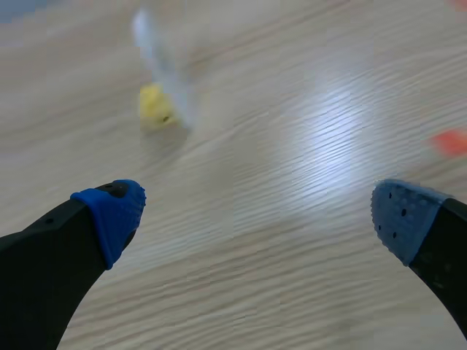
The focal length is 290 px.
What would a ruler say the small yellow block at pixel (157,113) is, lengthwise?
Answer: Around 41 mm
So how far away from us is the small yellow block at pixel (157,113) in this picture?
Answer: Around 252 mm
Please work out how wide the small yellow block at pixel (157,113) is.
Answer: Around 28 mm
